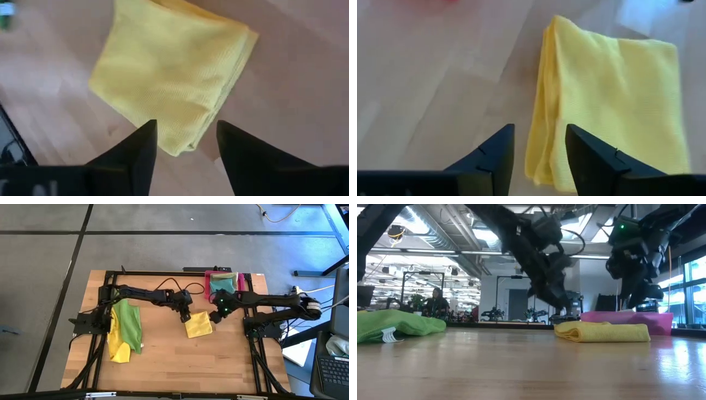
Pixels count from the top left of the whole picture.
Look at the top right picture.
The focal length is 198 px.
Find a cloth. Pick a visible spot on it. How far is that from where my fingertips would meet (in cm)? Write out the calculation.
Where the fingertips would meet: at (542, 135), depth ≈ 11.0 cm
Cloth: at (607, 104), depth ≈ 17.9 cm
Forward = object depth − fingertip depth = 17.9 − 11.0 = 6.9 cm
Right of the fingertips ≈ 6.6 cm
Down from the fingertips ≈ -1.5 cm
Distance = √(forward² + right² + down²) = √(6.9² + 6.6² + (-1.5)²) = 9.7 cm
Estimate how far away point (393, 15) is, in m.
0.186
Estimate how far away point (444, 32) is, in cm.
18.9
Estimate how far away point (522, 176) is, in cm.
16.3
